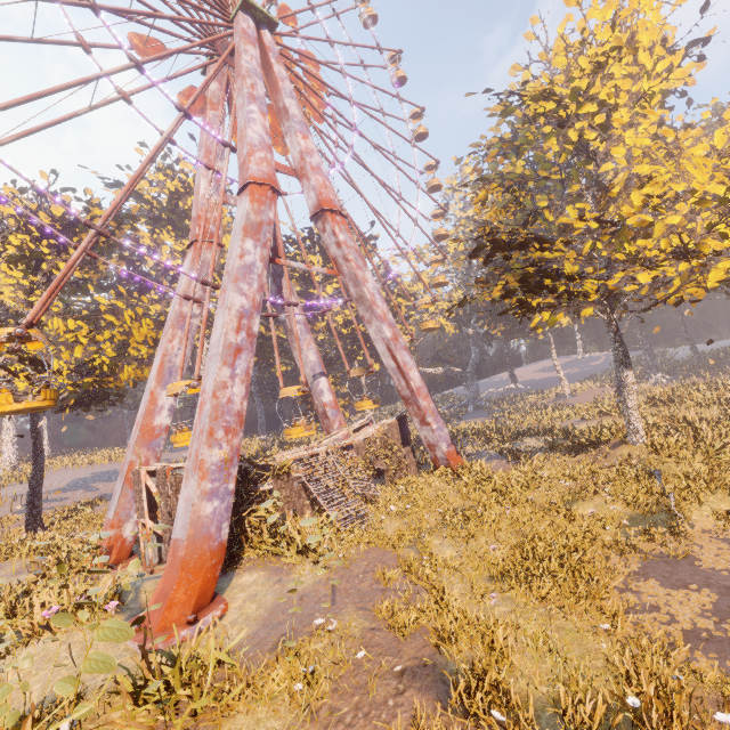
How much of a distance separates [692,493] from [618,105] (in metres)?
15.5

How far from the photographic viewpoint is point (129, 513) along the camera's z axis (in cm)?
1600

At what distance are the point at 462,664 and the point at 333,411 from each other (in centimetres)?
1980

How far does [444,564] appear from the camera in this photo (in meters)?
11.6

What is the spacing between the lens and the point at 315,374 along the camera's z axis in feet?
81.3

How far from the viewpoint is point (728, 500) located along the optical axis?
11.8m

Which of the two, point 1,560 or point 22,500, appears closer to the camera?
point 1,560

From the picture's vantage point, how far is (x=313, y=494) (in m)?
16.7

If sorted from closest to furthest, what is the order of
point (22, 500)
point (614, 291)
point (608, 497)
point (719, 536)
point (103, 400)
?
point (719, 536) < point (608, 497) < point (614, 291) < point (103, 400) < point (22, 500)

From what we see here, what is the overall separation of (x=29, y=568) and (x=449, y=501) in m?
19.3

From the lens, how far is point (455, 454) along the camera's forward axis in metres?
20.7

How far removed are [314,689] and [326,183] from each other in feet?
67.1

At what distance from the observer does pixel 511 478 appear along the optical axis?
16.1 m

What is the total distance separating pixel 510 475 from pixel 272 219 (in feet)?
52.8

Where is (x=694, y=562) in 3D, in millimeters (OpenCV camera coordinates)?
(8410, 5058, 9328)

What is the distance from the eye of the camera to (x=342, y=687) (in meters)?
6.35

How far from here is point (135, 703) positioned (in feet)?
20.8

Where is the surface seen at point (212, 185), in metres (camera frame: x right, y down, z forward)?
(-8.68, -10.24, 20.81)

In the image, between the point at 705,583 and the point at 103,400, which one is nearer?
the point at 705,583

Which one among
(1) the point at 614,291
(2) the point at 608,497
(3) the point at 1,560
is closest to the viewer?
(2) the point at 608,497

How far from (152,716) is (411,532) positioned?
9.23m

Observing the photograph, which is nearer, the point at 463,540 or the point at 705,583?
the point at 705,583

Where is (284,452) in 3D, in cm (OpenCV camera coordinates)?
(-439, 476, 1991)
